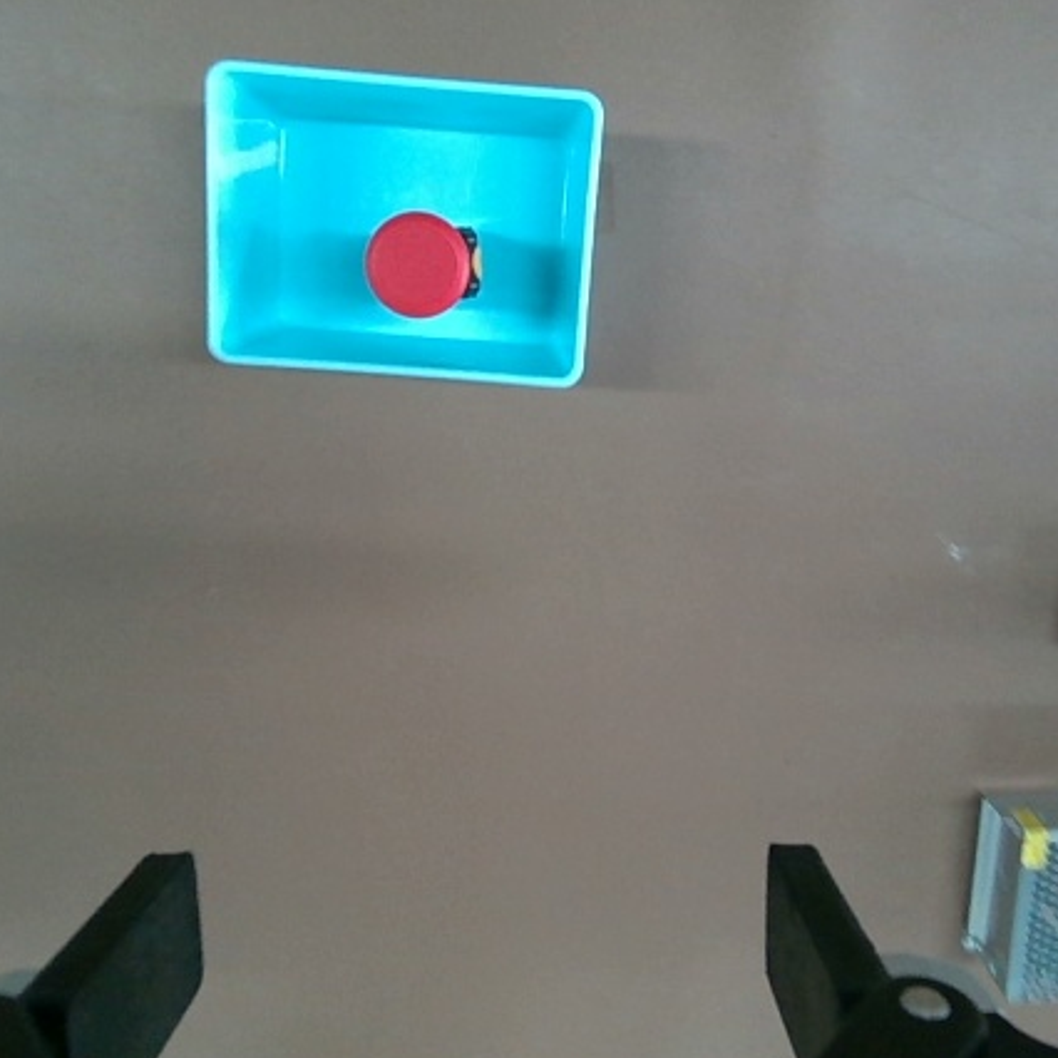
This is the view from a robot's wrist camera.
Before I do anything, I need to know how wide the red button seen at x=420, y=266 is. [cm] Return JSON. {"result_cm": 4.0}
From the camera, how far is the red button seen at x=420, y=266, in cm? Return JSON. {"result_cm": 35.3}
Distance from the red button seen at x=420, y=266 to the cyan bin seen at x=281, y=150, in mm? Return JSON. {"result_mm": 113}
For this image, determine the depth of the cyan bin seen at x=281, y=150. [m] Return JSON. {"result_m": 0.415}
